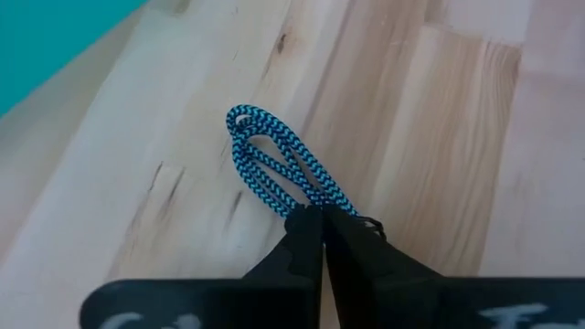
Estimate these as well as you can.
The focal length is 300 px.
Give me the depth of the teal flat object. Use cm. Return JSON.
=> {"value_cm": 12.2}
